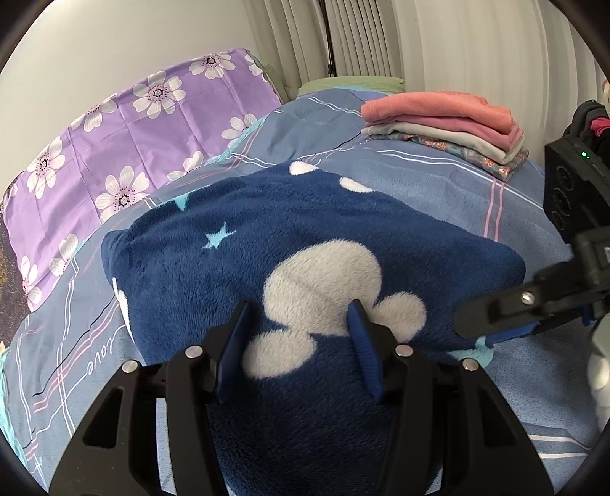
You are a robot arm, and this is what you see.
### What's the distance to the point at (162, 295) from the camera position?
It's roughly 124 millimeters from the lens.

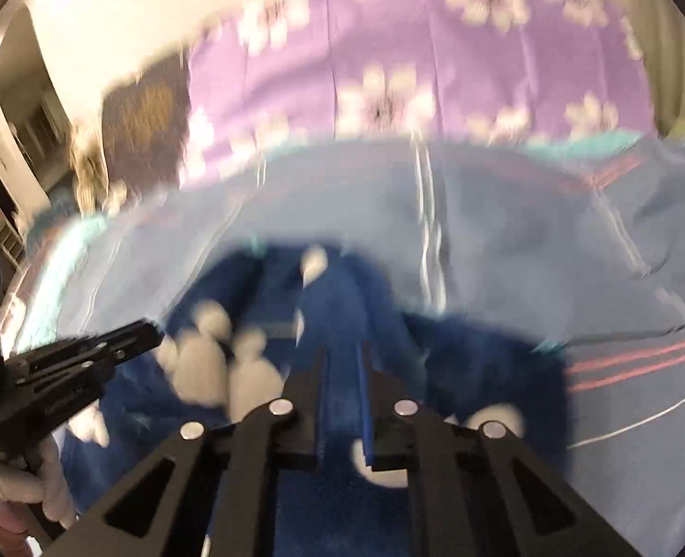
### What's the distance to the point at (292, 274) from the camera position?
It's roughly 239 millimeters from the lens.

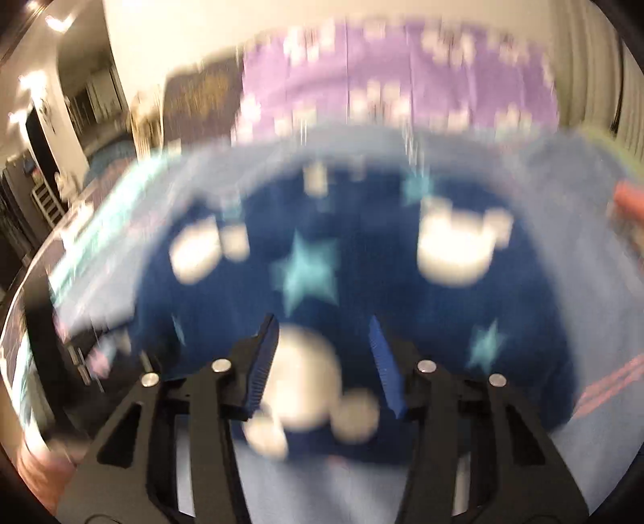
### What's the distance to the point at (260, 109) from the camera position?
It's roughly 893 millimeters from the lens.

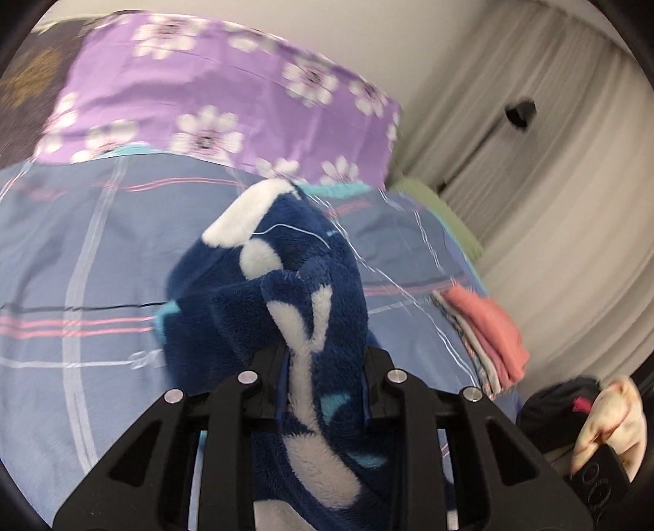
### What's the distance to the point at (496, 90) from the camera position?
It's roughly 849 millimeters from the lens.

